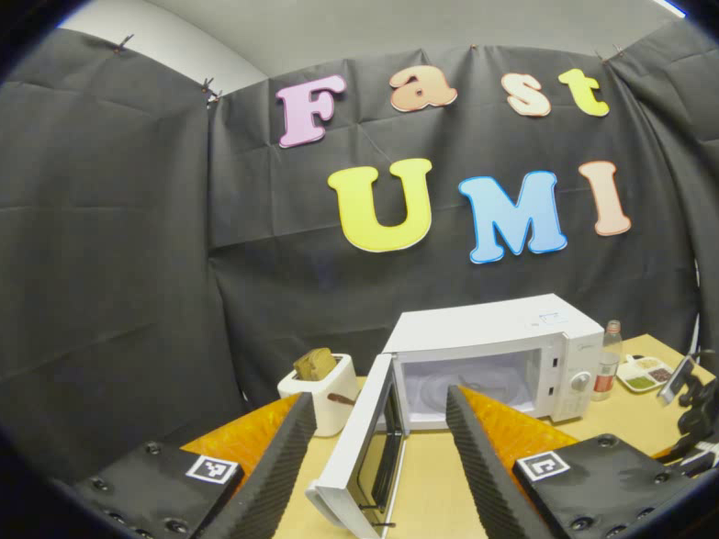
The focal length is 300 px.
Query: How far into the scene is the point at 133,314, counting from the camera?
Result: 671mm
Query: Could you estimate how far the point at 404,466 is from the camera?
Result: 463mm
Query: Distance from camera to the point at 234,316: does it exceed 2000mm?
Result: no
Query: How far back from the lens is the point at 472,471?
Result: 81mm
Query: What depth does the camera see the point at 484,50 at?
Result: 842mm
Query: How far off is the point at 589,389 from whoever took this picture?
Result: 407mm
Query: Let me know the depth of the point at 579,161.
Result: 795mm
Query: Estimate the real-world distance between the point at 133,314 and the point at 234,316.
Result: 389mm
